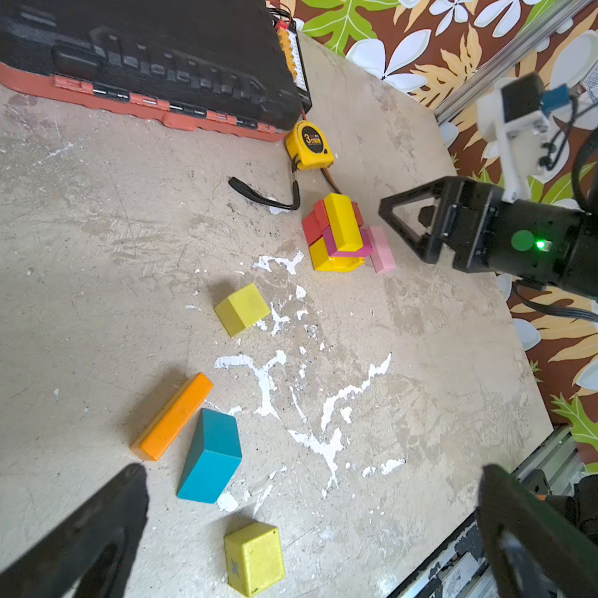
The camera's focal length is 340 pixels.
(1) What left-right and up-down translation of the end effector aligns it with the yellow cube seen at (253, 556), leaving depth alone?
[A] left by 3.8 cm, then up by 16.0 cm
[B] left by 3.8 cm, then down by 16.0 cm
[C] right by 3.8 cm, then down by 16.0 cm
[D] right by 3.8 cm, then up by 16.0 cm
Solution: B
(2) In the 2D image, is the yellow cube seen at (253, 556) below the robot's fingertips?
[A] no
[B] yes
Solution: B
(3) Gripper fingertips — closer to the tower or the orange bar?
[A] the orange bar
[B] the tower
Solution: A
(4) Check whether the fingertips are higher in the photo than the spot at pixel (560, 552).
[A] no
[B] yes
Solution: B
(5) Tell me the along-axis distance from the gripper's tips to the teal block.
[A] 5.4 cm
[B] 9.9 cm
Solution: B
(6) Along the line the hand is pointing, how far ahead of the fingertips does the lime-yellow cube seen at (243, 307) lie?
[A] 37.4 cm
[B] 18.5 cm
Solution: B
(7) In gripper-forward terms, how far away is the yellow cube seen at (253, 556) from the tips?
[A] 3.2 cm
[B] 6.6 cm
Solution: B
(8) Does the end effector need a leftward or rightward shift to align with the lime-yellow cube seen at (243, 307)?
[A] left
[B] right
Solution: A
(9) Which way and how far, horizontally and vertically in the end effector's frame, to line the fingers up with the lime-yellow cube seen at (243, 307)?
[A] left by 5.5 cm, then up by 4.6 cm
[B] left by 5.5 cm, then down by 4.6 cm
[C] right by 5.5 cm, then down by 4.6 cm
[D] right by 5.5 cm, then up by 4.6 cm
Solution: B
